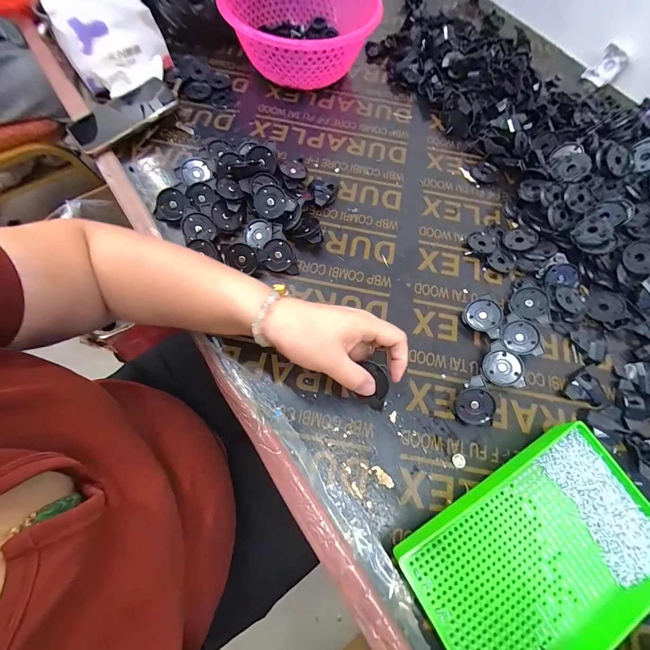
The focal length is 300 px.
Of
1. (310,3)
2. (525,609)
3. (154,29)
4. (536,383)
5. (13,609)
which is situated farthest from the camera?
(310,3)

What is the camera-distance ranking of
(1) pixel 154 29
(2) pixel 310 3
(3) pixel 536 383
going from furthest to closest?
(2) pixel 310 3, (1) pixel 154 29, (3) pixel 536 383

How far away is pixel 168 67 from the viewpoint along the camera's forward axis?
0.54 m

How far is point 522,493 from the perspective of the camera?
325 mm

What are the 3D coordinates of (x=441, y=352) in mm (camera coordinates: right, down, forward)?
(150, 35, 391)

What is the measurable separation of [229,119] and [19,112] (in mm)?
841

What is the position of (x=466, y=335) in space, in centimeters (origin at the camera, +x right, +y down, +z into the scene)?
(18.8, 1.3, 40.3)

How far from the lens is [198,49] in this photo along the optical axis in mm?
559

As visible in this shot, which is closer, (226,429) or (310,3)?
(226,429)

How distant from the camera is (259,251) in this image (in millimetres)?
394

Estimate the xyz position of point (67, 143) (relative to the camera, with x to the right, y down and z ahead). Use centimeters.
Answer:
(-74.5, -52.3, 87.8)

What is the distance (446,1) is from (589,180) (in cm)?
60.8

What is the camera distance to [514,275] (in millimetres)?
436

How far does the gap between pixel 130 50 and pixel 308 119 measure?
307 mm

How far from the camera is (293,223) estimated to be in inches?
16.16

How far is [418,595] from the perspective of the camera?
0.29 metres

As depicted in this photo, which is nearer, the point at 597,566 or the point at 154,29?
the point at 597,566

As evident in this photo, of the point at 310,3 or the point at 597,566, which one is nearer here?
the point at 597,566

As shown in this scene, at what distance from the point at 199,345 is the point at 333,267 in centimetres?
20.3

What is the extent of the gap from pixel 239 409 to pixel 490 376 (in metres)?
0.30

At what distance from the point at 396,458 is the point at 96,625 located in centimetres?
27.1

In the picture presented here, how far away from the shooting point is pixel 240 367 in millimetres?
371

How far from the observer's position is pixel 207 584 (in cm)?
33.3
